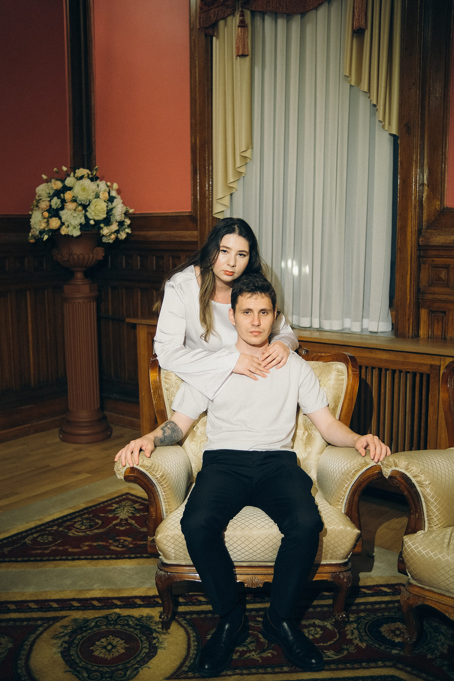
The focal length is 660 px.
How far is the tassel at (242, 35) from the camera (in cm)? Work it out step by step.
Endpoints: (242, 8), (242, 56)
True size ≈ 28.8 cm
Size in the image = 56 - 8 = 48 px
Depth = focal length · true size / size in the image = 660 · 28.8 / 48 = 396.0 cm
